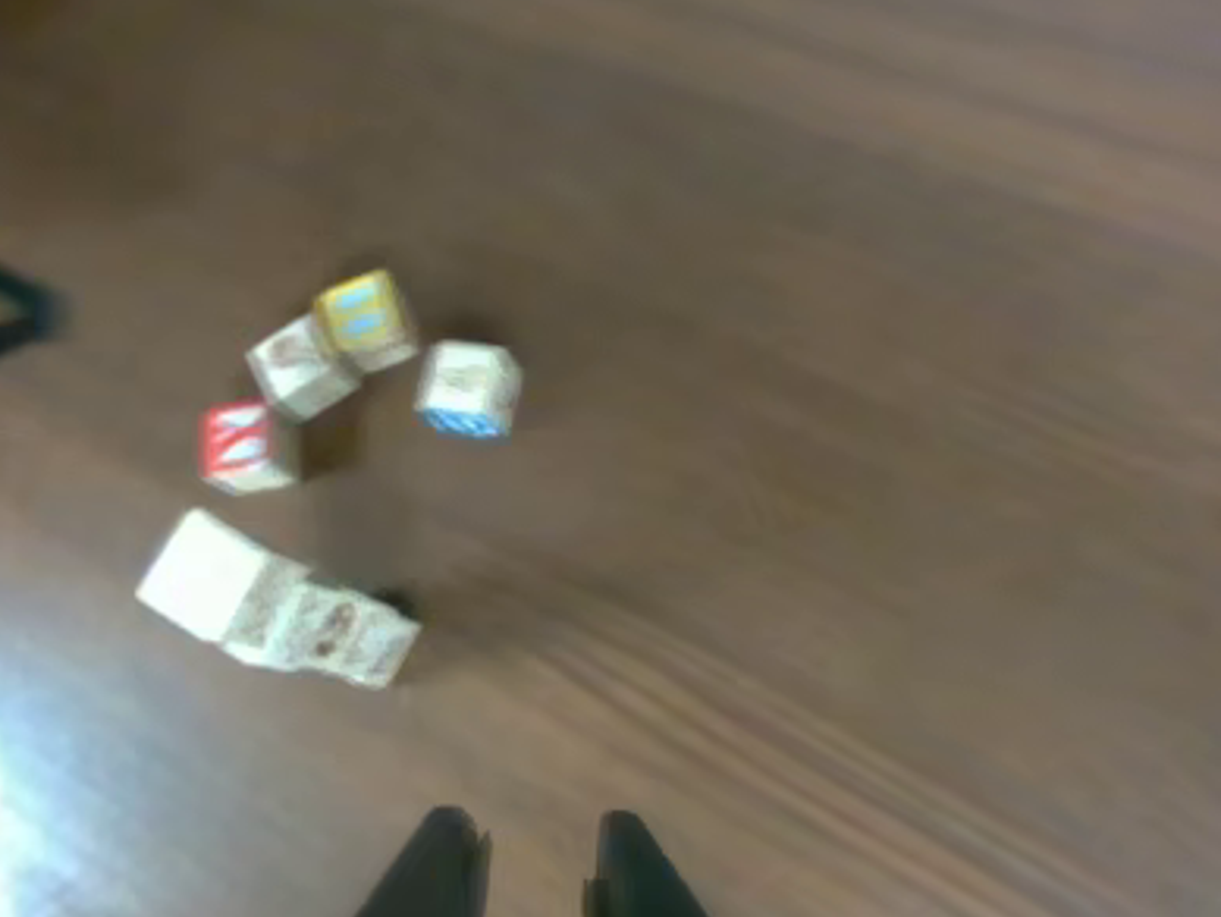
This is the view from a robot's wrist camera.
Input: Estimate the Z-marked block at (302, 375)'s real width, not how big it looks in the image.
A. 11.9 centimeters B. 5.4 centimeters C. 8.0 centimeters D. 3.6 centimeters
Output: D
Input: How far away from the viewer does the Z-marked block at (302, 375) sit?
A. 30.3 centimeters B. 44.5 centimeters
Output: B
